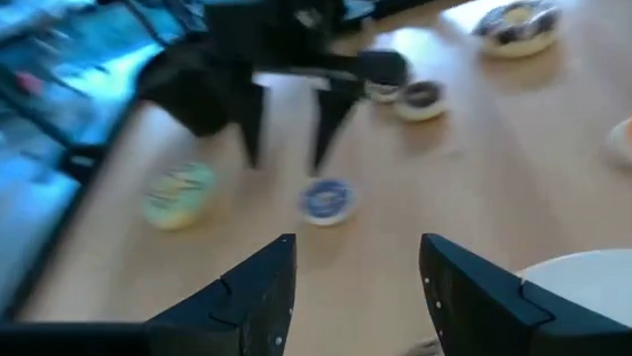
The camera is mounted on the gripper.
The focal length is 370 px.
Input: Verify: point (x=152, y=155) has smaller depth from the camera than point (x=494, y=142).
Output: No.
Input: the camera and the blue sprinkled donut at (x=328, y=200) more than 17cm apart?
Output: Yes.
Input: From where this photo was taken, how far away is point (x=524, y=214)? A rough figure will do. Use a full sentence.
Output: The range from the camera to point (x=524, y=214) is 28cm.
